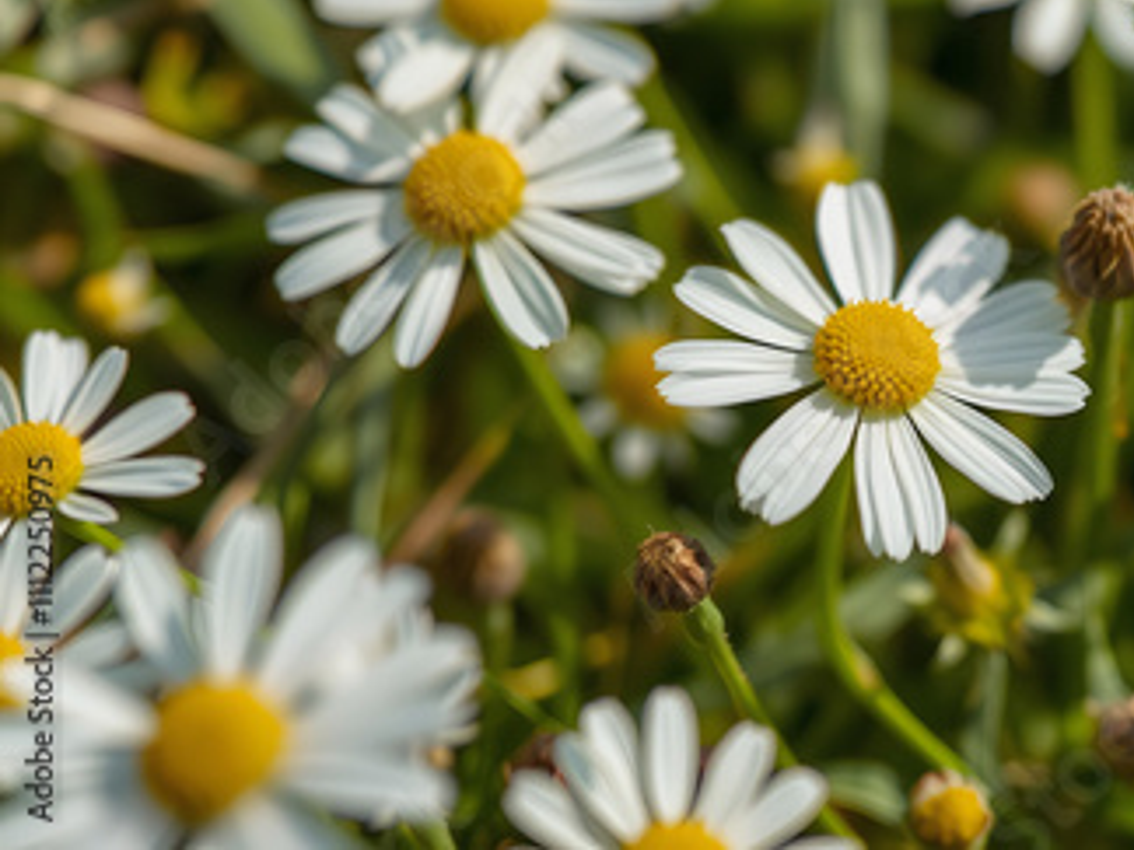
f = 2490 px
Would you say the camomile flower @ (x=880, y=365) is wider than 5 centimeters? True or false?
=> False
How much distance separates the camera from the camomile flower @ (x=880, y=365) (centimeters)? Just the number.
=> 14.8
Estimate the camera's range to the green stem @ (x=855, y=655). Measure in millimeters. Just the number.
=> 160
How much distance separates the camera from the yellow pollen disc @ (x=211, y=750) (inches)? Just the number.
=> 4.8
